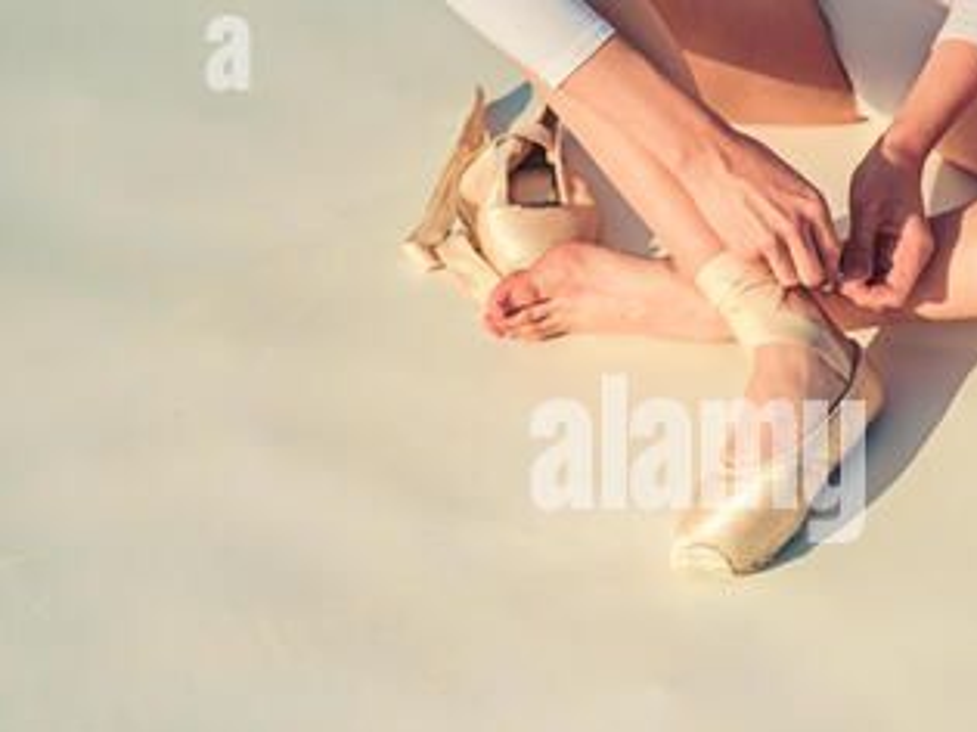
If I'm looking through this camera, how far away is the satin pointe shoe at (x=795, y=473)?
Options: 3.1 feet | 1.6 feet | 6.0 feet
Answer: 6.0 feet
